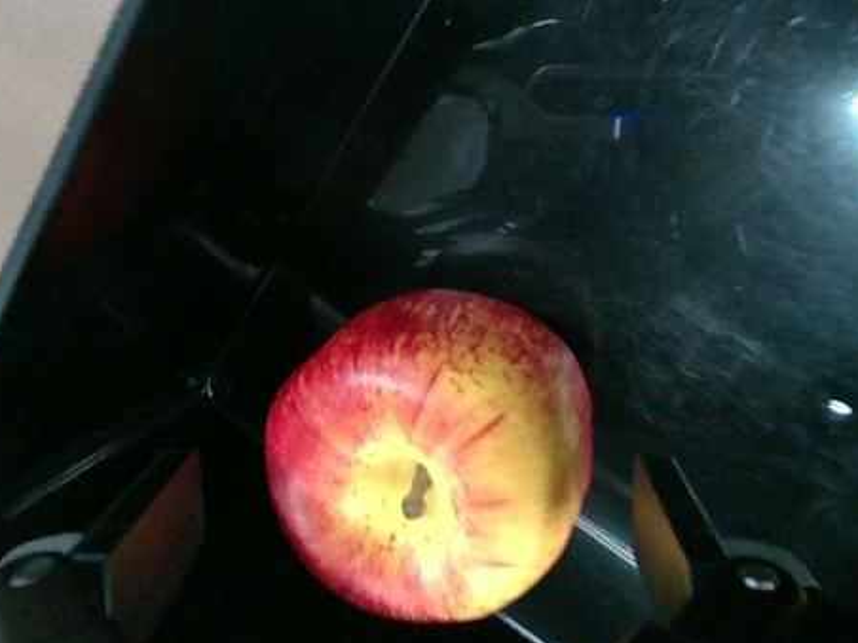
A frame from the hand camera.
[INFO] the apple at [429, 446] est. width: 6.9 centimeters
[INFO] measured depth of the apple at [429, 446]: 14.2 centimeters
